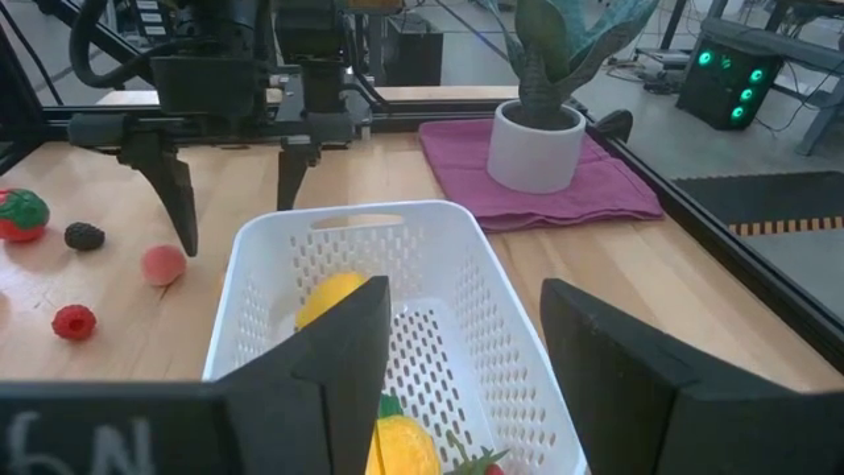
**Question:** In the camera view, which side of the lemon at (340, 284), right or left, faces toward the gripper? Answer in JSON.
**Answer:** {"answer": "right"}

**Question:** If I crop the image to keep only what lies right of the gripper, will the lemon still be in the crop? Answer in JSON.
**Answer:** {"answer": "no"}

